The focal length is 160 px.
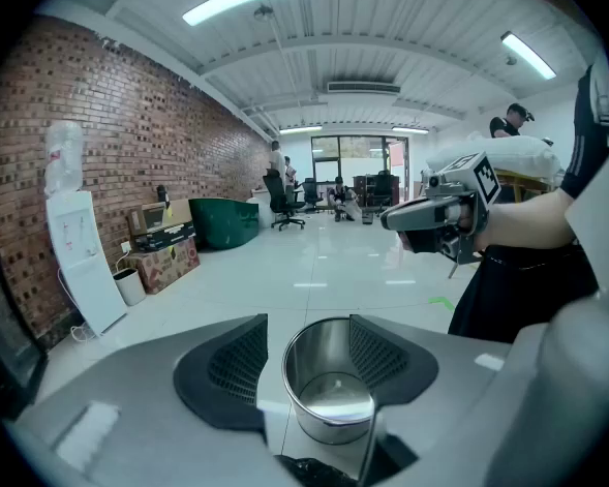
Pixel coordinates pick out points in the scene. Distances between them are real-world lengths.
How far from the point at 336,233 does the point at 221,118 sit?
2907mm

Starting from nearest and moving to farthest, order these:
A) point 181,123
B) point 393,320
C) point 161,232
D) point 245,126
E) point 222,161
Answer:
point 393,320
point 161,232
point 181,123
point 222,161
point 245,126

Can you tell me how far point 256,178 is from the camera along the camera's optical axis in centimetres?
388.8

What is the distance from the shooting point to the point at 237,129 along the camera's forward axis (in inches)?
107.81

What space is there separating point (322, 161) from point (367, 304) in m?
5.205

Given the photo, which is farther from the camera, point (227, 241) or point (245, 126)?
point (245, 126)

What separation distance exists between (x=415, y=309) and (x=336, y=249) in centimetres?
105.0

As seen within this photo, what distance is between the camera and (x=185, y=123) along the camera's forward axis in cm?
146.8

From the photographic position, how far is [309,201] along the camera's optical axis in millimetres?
4704

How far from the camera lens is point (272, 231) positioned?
277.9cm

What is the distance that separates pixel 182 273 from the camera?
1249mm

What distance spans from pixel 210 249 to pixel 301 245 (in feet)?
4.080

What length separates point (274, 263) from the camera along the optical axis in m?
1.464

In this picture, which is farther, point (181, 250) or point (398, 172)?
point (398, 172)

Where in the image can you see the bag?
(320, 480)

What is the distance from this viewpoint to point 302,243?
78.29 inches

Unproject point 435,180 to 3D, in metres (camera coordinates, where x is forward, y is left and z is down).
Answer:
(0.192, -0.205, -0.099)

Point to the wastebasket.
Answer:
(329, 391)

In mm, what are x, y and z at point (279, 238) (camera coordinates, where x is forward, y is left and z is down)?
(2289, 367, -77)
